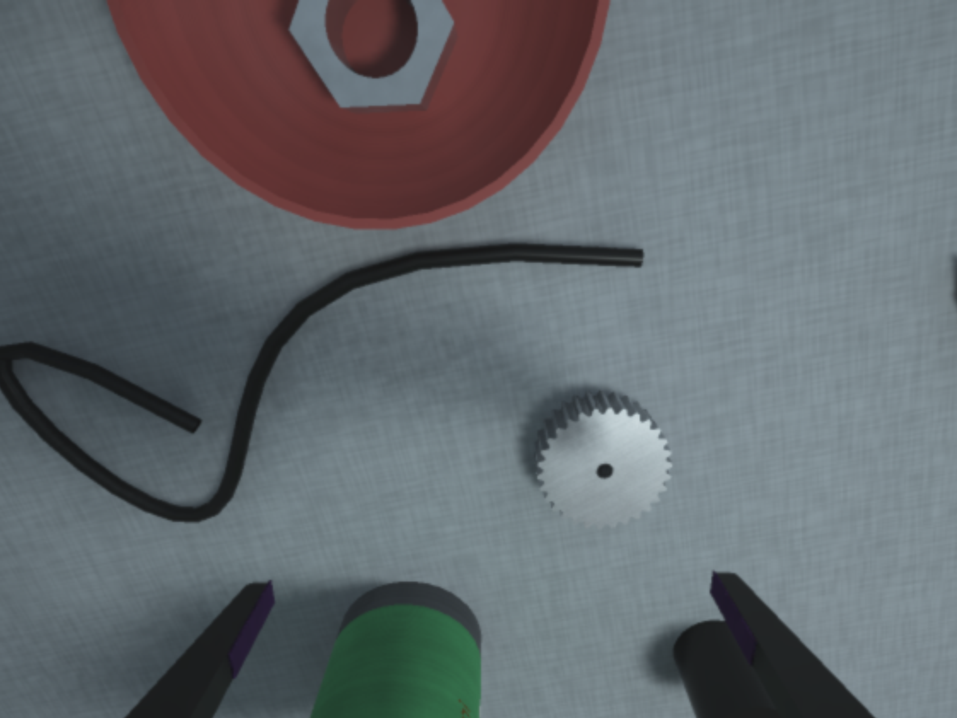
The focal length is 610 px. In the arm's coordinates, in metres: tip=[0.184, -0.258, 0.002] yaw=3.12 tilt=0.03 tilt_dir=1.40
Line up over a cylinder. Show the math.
Cylinder: pixel (729, 700)
Where the gripper would land: (493, 439)
Error right in the picture ≈ 0.088 m
Error up in the picture ≈ -0.092 m
Picture right, in the arm's axes = (cos(yaw), sin(yaw)) = (cos(3.12), sin(3.12)) = (-1.000, 0.022)
Picture up, in the arm's axes = (-sin(yaw), cos(yaw)) = (-0.022, -1.000)
Move = error right × picture right + error up × picture up = 0.088 × (-1.000, 0.022) + (-0.092) × (-0.022, -1.000) = (-0.086, 0.094) m
Goal = tip + move = (0.184, -0.258) + (-0.086, 0.094) = (0.098, -0.164) m
Length of the move = √((-0.086)² + 0.094²) = 0.127 m
Already lined up (within 0.02 m)? 0.127 ≥ 0.02, so no
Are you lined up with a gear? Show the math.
Gear: pixel (592, 444)
Where the gripper would land: (493, 439)
Error right in the picture ≈ 0.036 m
Error up in the picture ≈ 0.006 m
Picture right, in the arm's axes = (cos(yaw), sin(yaw)) = (cos(3.12), sin(3.12)) = (-1.000, 0.022)
Picture up, in the arm's axes = (-sin(yaw), cos(yaw)) = (-0.022, -1.000)
Move = error right × picture right + error up × picture up = 0.036 × (-1.000, 0.022) + 0.006 × (-0.022, -1.000) = (-0.036, -0.005) m
Goal = tip + move = (0.184, -0.258) + (-0.036, -0.005) = (0.148, -0.263) m
Length of the move = √((-0.036)² + (-0.005)²) = 0.036 m
Lined up (within 0.02 m)? 0.036 ≥ 0.02, so no
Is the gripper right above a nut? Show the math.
Nut: pixel (394, 91)
Where the gripper would land: (493, 439)
Error right in the picture ≈ -0.026 m
Error up in the picture ≈ 0.117 m
Picture right, in the arm's axes = (cos(yaw), sin(yaw)) = (cos(3.12), sin(3.12)) = (-1.000, 0.022)
Picture up, in the arm's axes = (-sin(yaw), cos(yaw)) = (-0.022, -1.000)
Move = error right × picture right + error up × picture up = -0.026 × (-1.000, 0.022) + 0.117 × (-0.022, -1.000) = (0.023, -0.118) m
Goal = tip + move = (0.184, -0.258) + (0.023, -0.118) = (0.207, -0.376) m
Length of the move = √(0.023² + (-0.118)²) = 0.120 m
Lined up (within 0.02 m)? 0.120 ≥ 0.02, so no
